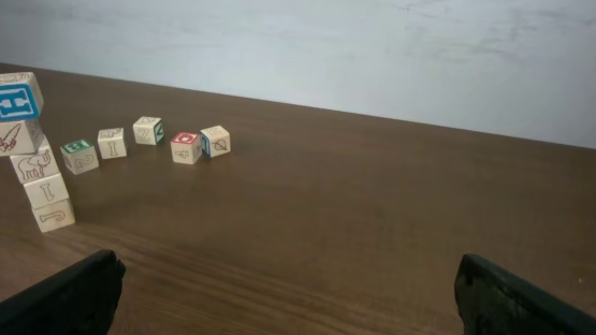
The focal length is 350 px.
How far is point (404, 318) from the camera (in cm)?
27.6
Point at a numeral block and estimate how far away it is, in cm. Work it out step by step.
Pixel: (78, 151)
Edges: (75, 142), (85, 170)
Apparent size = √((85 − 75)² + (170 − 142)²) = 30 px
Actual size ≈ 3.7 cm
Depth = focal length × actual size ÷ apparent size = 350 × 3.7 ÷ 30 = 43.2 cm
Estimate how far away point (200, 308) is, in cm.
27.7
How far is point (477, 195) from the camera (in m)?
0.426
